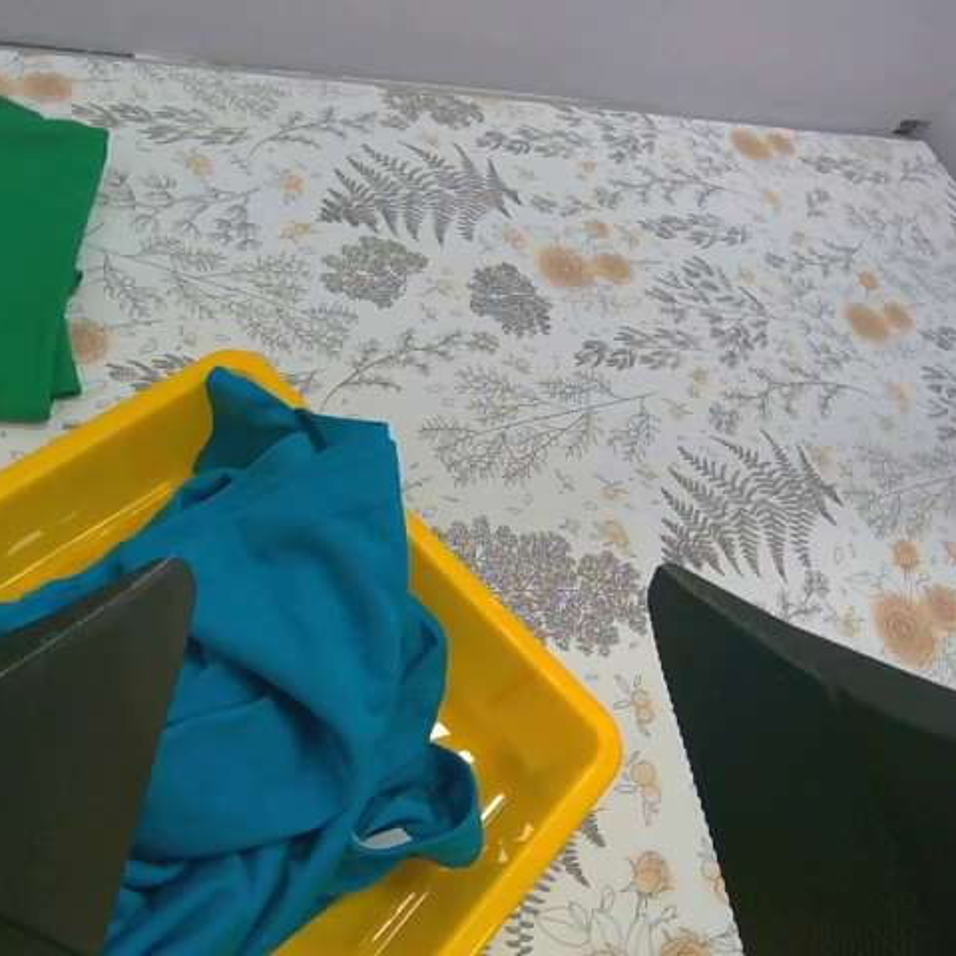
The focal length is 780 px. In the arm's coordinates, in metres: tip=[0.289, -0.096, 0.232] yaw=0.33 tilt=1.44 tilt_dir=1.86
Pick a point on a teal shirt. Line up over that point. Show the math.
Teal shirt: at (299, 777)
Spot straight below the gripper: (289, 759)
Gap right in the image ≈ 0.004 m
Gap up in the image ≈ -0.006 m
Image right, in the arm's axes = (cos(yaw), sin(yaw)) = (cos(0.33), sin(0.33)) = (0.946, 0.324)
Image up, in the arm's axes = (-sin(yaw), cos(yaw)) = (-0.324, 0.946)
Move = gap right * image right + gap up * image up = 0.004 * (0.946, 0.324) + (-0.006) * (-0.324, 0.946) = (0.006, -0.004) m
Target = tip + move = (0.289, -0.096) + (0.006, -0.004) = (0.295, -0.100) m
Distance to move = sqrt(0.006^2 + (-0.004)^2) = 0.007 m
Lined up already (within 0.02 m)? 0.007 < 0.02, so yes
